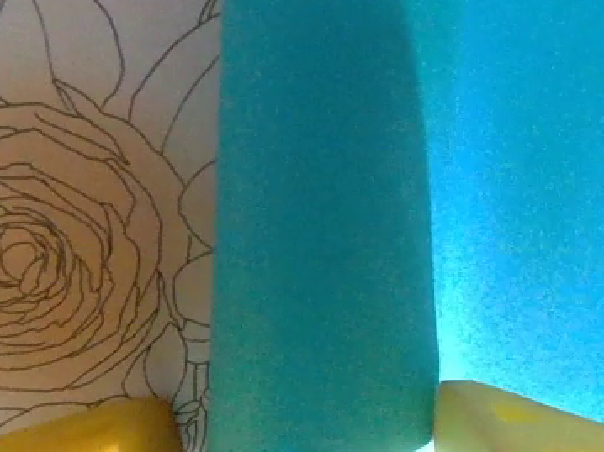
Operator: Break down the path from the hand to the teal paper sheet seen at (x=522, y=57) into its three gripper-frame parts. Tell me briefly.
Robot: Shift 2.9 centimeters right, 4.9 centimeters up and 1.4 centimeters forward.
